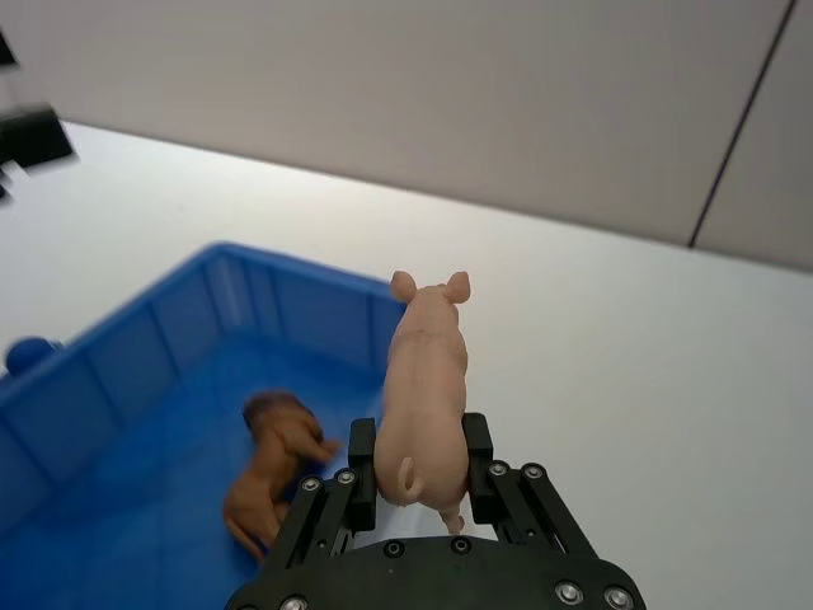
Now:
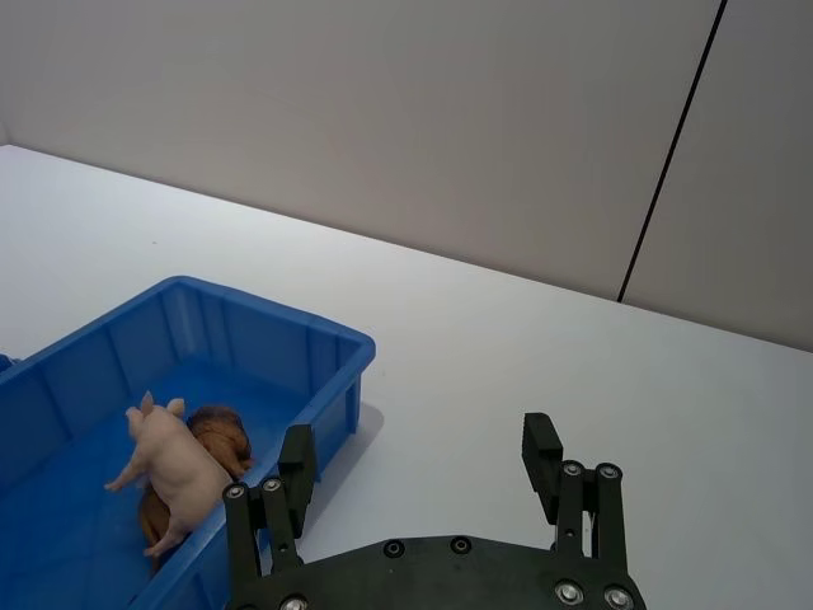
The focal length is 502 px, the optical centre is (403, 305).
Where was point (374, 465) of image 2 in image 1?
hidden
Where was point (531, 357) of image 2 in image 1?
[604, 314]
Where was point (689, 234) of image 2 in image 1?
[779, 168]
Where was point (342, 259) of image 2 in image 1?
[384, 216]
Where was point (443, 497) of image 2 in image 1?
hidden
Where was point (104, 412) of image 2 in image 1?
[155, 394]
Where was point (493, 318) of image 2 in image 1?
[556, 272]
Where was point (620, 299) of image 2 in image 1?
[692, 244]
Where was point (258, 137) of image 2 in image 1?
[284, 87]
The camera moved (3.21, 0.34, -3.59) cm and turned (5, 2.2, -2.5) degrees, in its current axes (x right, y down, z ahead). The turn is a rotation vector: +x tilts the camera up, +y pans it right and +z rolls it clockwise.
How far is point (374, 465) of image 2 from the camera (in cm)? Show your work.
Match in image 1: hidden, so can't triangulate
Depth ≈ 33.8 cm
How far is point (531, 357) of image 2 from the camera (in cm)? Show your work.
Match in image 1: (604, 314)
Lens distortion: small
Corrected for the turn = (604, 314) rotated by (-5, -2.2, 2.5) degrees = (582, 366)
Shift in x = 582 - 531 = 51 px
Pixels from centre = 582 - 403 = 179 px
Depth = (focal length × move right - pixels from centre × move ahead) / shift = (502 × 3.21 - 179 × (-3.59)) / 51 = (1611.42 - (-642.61)) / 51 = 2254.03 / 51 = 44.2 cm
